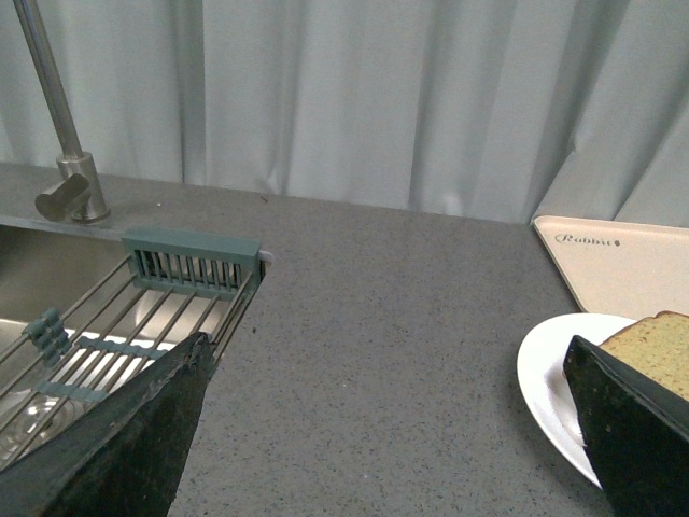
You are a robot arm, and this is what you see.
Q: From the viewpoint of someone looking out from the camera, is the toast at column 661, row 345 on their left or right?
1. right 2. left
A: 1
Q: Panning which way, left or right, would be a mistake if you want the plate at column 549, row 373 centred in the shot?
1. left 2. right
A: 1
